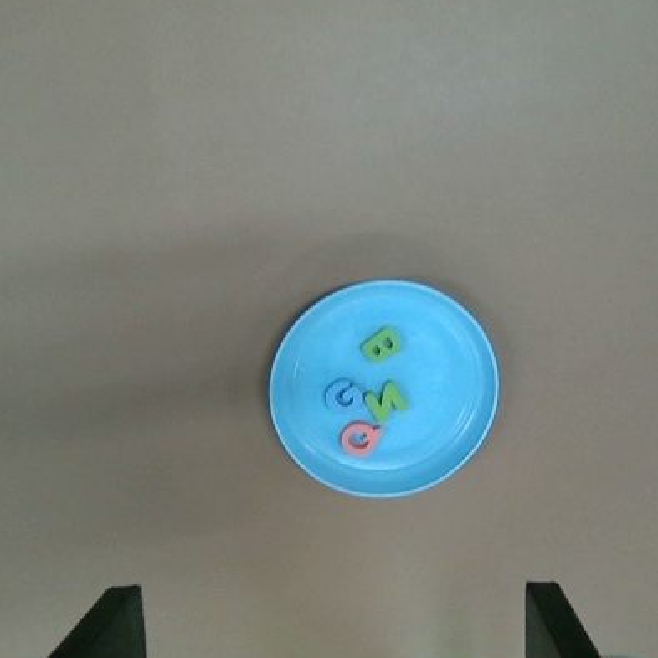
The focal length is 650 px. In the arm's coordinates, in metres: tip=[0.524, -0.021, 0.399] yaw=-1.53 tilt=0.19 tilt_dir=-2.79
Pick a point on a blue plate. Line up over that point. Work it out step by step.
Blue plate: pixel (382, 377)
Where the gripper would land: (330, 295)
Error right in the picture ≈ 0.043 m
Error up in the picture ≈ -0.078 m
Picture right, in the arm's axes = (cos(yaw), sin(yaw)) = (cos(-1.53), sin(-1.53)) = (0.041, -0.999)
Picture up, in the arm's axes = (-sin(yaw), cos(yaw)) = (0.999, 0.041)
Move = error right * picture right + error up * picture up = 0.043 * (0.041, -0.999) + (-0.078) * (0.999, 0.041) = (-0.076, -0.046) m
New position = tip + move = (0.524, -0.021) + (-0.076, -0.046) = (0.448, -0.067) m
Length of the move = sqrt((-0.076)^2 + (-0.046)^2) = 0.089 m
Lined up to begin with (within 0.02 m)? 0.089 >= 0.02, so no
